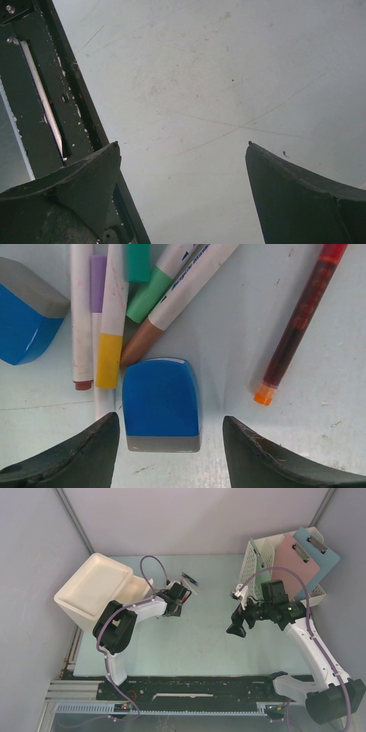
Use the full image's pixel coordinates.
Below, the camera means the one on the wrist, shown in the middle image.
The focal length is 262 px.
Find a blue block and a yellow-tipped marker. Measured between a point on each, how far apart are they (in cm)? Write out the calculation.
Blue block: pixel (161, 395), depth ≈ 14.1 cm
Yellow-tipped marker: pixel (109, 350), depth ≈ 14.3 cm
Offset across the image ≈ 3.8 cm
Depth offset = 14.3 − 14.1 = 0.2 cm
Distance = √(offset across the image² + depth offset²) = √(3.8² + 0.2²) = 3.8 cm
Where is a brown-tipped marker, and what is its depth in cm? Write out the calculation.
Location: (147, 341)
Opposite edges: (123, 366), (154, 326)
Span in the image = √((154 − 123)² + (366 − 326)²) = 51 px
Real span ≈ 3.0 cm
Distance = focal length × real span / span in the image = 262 × 3.0 / 51 = 15.4 cm
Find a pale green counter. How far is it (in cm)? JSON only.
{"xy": [338, 427], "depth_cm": 14.6}
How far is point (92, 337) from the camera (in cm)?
15.4
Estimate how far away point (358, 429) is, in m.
0.14
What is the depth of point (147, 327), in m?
0.14
